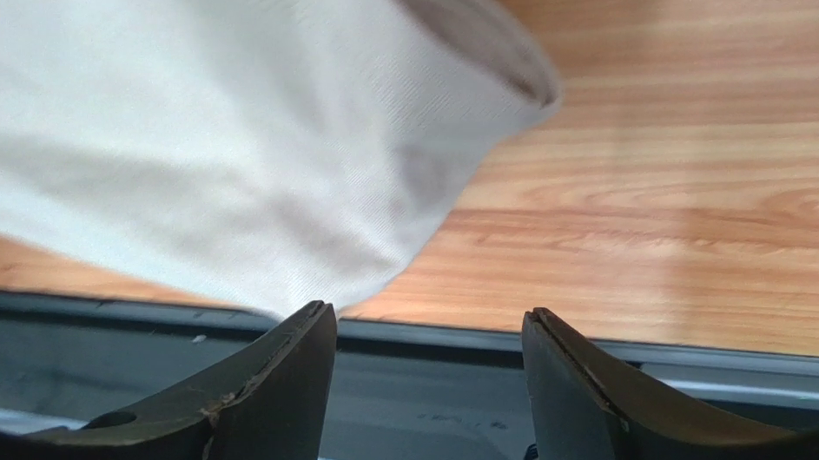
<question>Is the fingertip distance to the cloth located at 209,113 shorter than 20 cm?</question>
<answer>Yes.</answer>
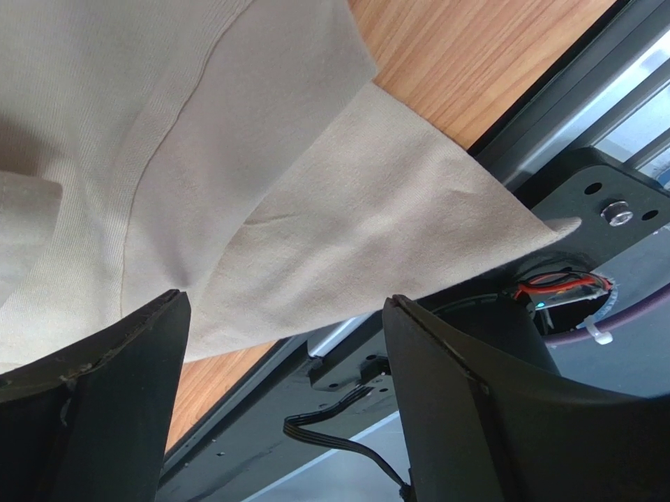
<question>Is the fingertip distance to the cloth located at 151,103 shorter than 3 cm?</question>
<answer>No.</answer>
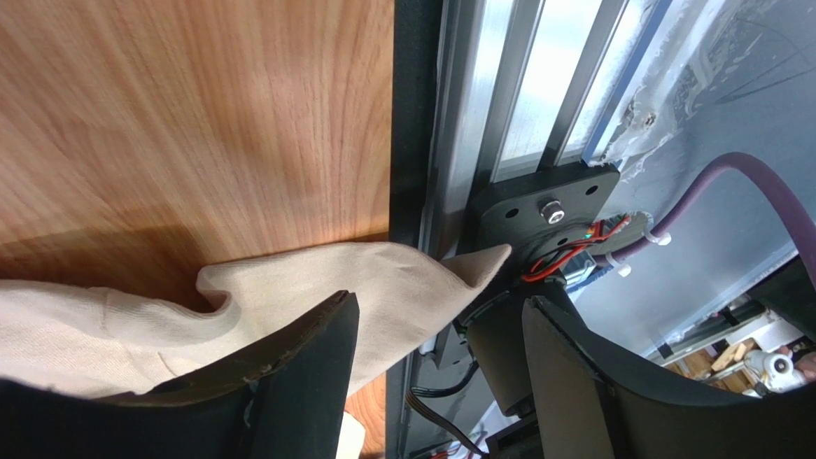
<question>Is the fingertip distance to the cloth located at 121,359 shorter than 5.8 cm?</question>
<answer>No.</answer>
